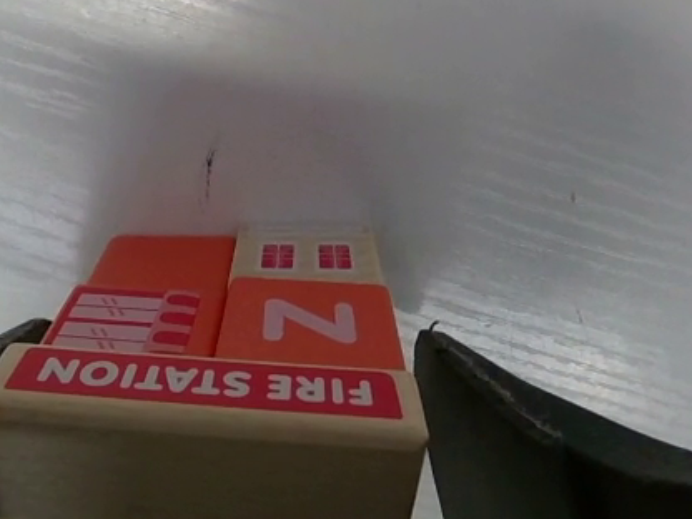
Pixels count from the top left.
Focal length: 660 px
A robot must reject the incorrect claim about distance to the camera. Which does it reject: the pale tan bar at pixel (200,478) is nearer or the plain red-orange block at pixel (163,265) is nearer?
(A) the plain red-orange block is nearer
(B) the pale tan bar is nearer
A
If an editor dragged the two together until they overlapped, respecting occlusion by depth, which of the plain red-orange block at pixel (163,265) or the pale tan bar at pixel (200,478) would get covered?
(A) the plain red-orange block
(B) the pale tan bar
A
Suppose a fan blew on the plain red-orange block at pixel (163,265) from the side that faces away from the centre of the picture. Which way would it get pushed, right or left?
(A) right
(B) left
A
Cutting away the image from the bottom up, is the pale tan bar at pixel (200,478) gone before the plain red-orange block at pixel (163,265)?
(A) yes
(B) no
A
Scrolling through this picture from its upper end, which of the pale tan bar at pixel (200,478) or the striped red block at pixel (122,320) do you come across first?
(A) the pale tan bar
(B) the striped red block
B
